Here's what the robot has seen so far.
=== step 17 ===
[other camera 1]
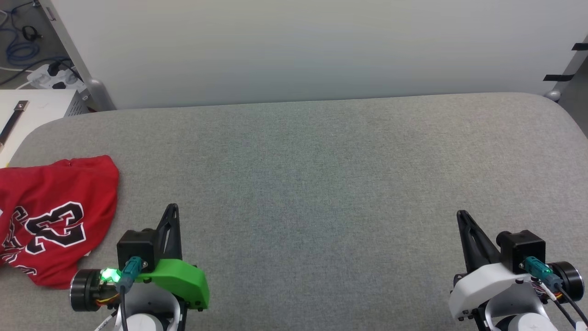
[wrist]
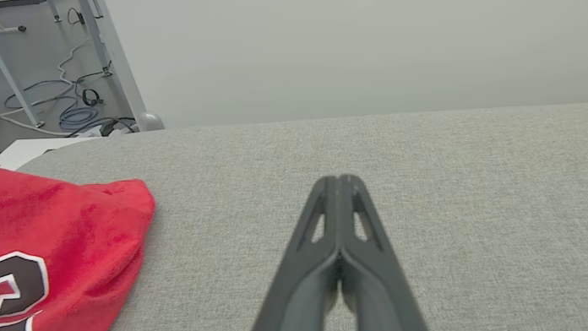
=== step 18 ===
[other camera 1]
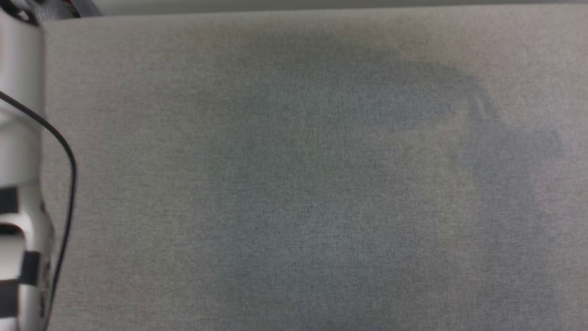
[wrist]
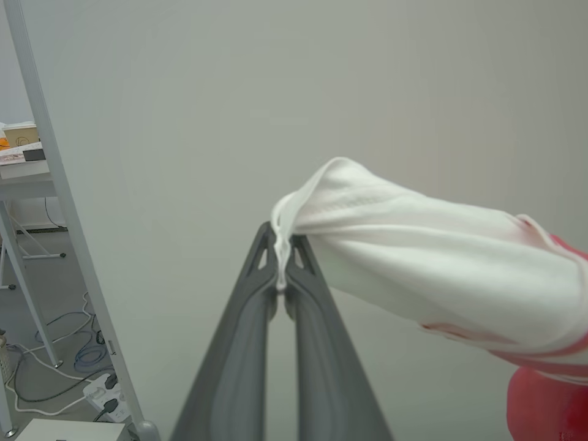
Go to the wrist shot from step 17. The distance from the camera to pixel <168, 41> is 679mm.
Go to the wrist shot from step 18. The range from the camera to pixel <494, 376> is 494mm.
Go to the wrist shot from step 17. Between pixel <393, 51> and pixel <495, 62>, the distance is 156mm.
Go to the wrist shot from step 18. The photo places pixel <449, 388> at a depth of 505mm.
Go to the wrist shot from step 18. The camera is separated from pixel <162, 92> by 359mm.
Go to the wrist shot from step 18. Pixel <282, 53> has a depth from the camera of 342mm.
